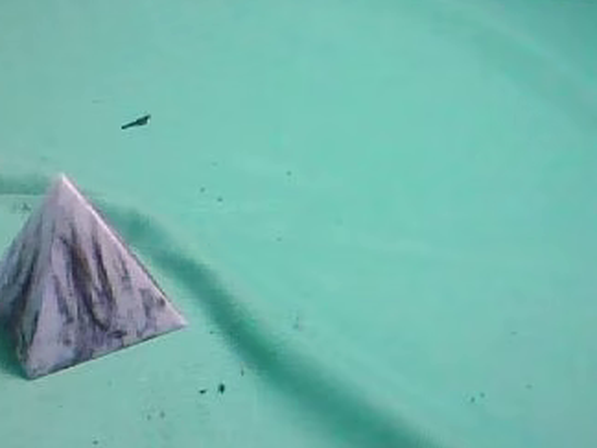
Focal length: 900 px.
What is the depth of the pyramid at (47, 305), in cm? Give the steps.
Physical size ≈ 5.4 cm
Endpoints: (4, 338), (126, 247)
Size in pixels = √((126 − 4)² + (338 − 247)²) = 152 px
Depth = focal length × physical size ÷ size in pixels = 900 × 5.4 ÷ 152 = 32.0 cm
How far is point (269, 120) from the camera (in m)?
0.460
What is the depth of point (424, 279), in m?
0.363
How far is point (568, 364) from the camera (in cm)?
32.7
